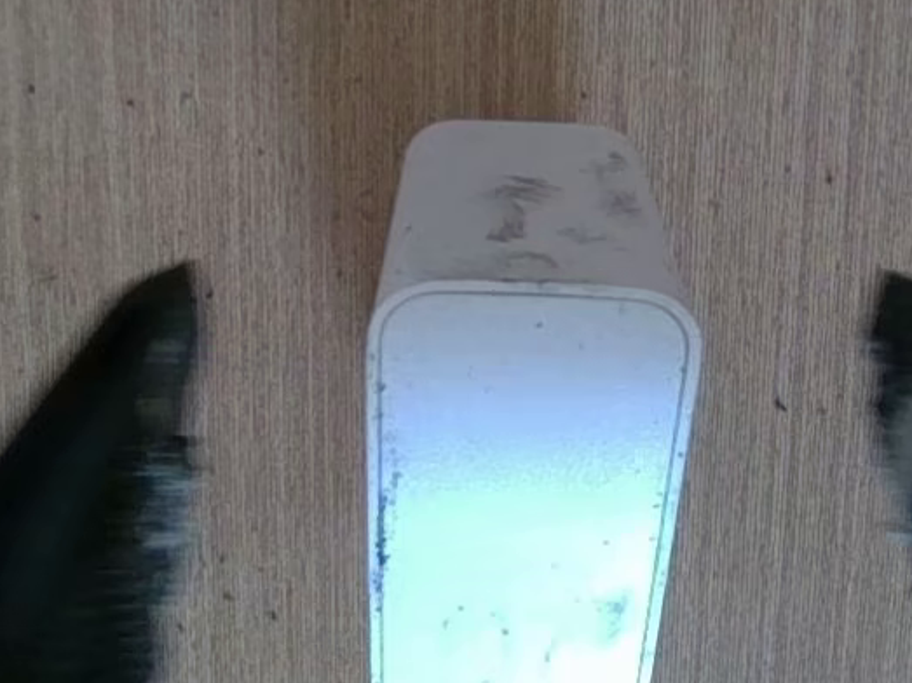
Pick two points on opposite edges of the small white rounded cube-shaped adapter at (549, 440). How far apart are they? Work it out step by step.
Real size ≈ 3.0 cm
Opposite edges: (368, 434), (686, 445)
Size in the image = √((686 - 368)² + (445 - 434)²) = 318 px
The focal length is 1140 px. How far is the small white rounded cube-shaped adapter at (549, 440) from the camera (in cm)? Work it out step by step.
Depth = focal length × real size / size in the image = 1140 × 3.0 / 318 = 10.8 cm
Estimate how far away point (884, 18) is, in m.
0.152
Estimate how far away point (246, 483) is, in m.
0.166
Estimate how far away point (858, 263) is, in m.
0.157
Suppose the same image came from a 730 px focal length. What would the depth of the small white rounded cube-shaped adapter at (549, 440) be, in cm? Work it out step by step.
Depth = focal length × real size / size in the image = 730 × 3.0 / 318 = 6.9 cm
